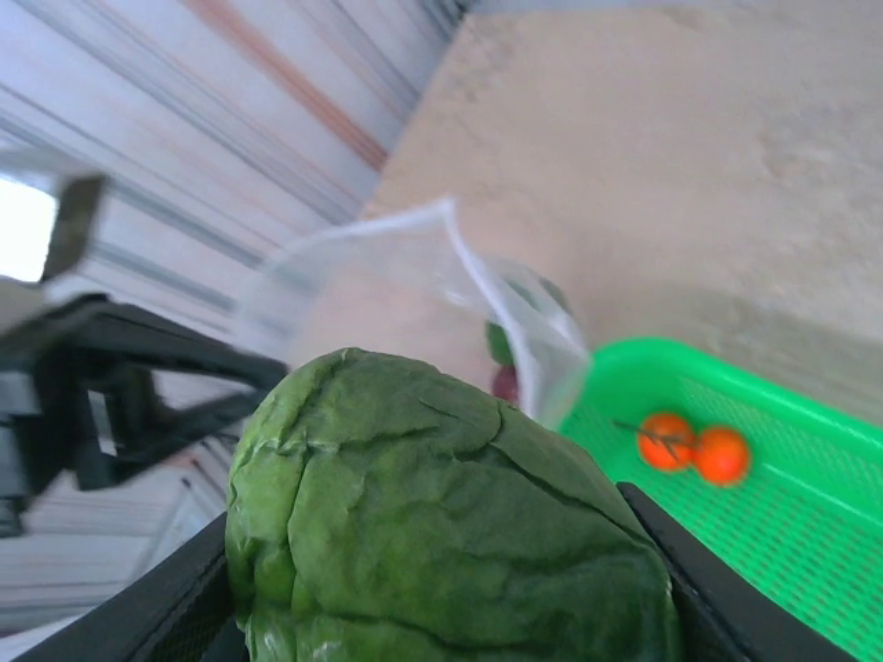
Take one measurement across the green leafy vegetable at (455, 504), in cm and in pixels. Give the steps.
Actual size ~ 6.4 cm
Opposite edges: (228, 504), (628, 504)
Apparent size = 628 - 228 = 400 px
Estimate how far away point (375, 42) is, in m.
0.763
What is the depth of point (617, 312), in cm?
50.5
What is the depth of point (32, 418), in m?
0.181
